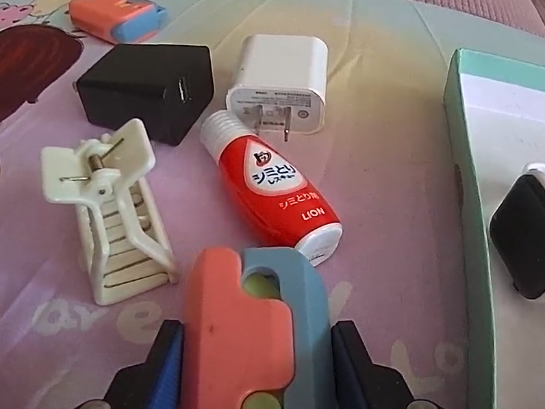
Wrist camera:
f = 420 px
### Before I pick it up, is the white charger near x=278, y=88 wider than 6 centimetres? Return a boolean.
false

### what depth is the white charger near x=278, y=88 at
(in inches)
The camera sees the white charger near x=278, y=88 at a depth of 6.6 inches.

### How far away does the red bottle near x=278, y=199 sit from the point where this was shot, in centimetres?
Looking through the camera, the red bottle near x=278, y=199 is about 13.8 centimetres away.

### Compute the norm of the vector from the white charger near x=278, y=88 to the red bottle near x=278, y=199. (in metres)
distance from the white charger near x=278, y=88 to the red bottle near x=278, y=199 is roughly 0.056 metres

